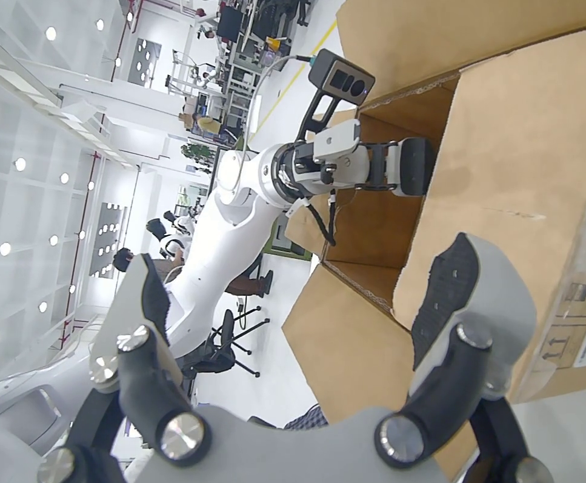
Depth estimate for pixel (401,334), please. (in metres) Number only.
0.261

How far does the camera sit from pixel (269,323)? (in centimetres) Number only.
312.0

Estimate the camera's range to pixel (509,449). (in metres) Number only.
0.064

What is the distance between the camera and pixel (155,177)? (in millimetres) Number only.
6043

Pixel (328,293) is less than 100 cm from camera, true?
yes

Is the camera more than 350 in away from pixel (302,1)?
no

